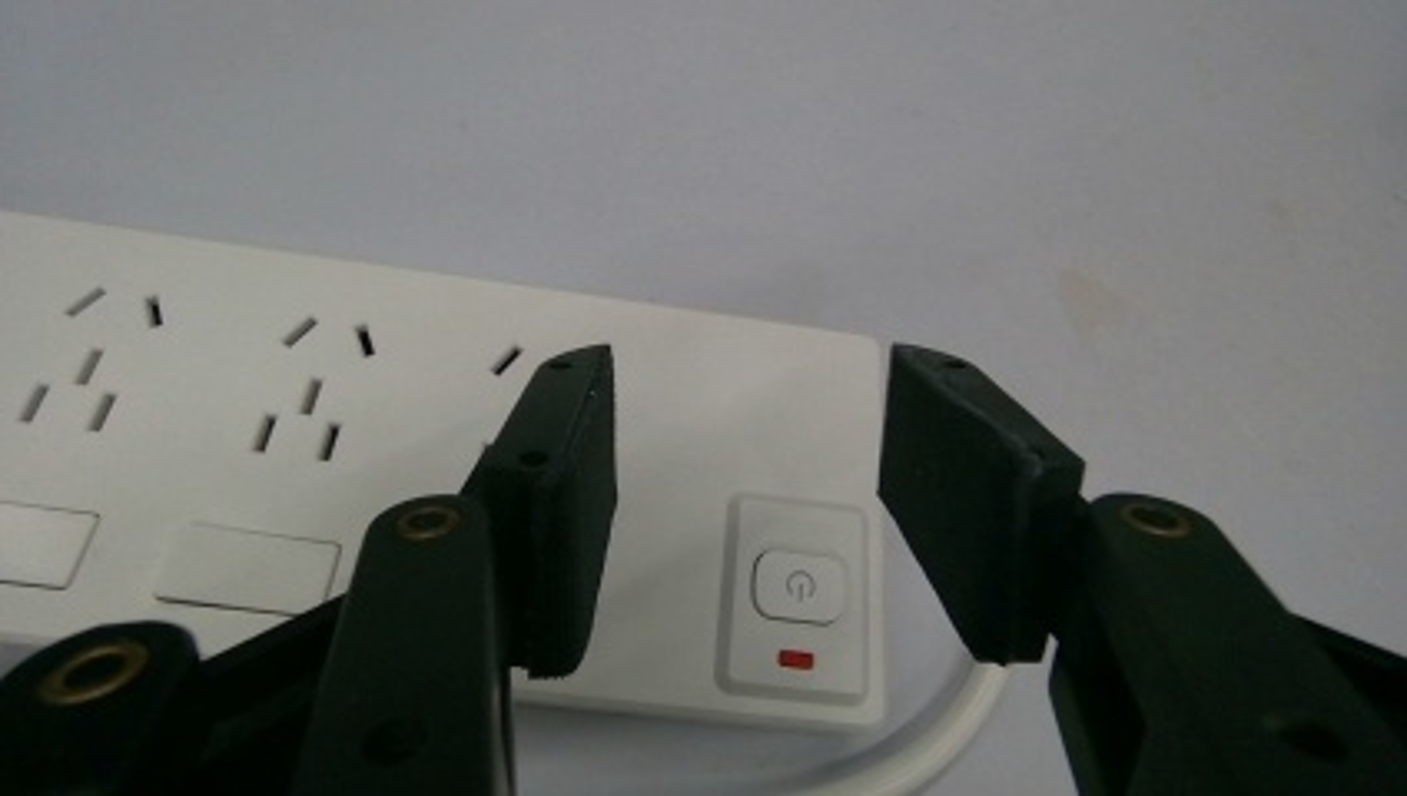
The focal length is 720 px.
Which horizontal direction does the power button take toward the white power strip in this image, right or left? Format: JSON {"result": "left"}
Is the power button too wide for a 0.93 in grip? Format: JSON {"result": false}
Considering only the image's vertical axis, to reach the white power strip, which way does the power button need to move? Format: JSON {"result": "up"}
